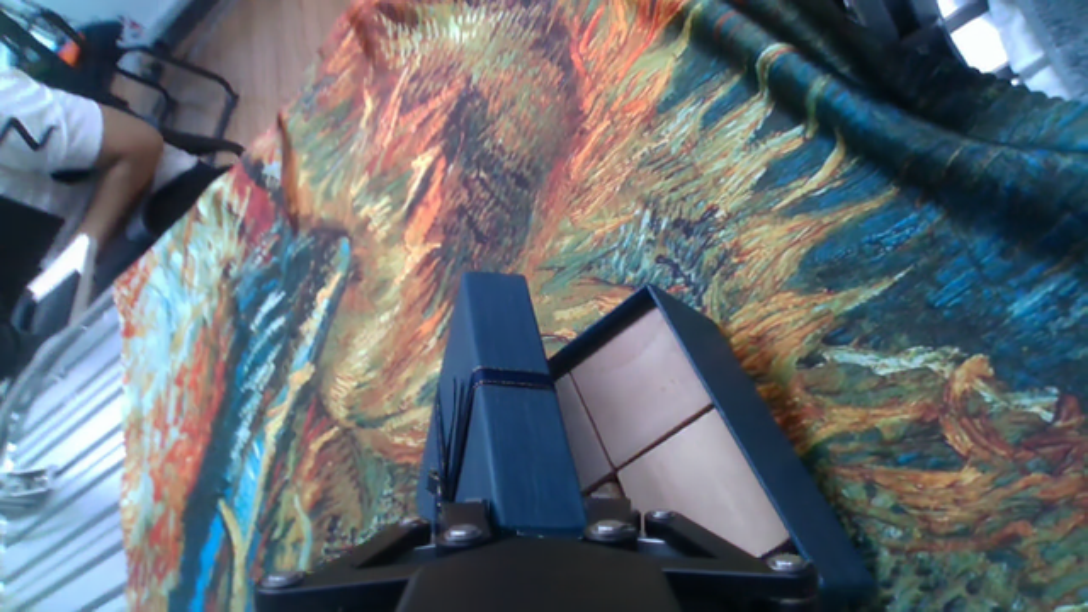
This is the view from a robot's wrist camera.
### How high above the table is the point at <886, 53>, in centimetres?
Its height is 4.3 cm.

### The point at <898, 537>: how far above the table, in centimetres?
It's 0.0 cm up.

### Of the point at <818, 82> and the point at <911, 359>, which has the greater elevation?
It's the point at <818, 82>.

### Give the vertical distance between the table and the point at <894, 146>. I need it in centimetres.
It's 3.0 cm up.

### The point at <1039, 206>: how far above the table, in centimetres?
It's 3.0 cm up.

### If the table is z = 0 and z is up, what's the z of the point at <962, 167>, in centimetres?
Its height is 3.6 cm.

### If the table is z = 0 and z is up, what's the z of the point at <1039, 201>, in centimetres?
It's 3.2 cm up.

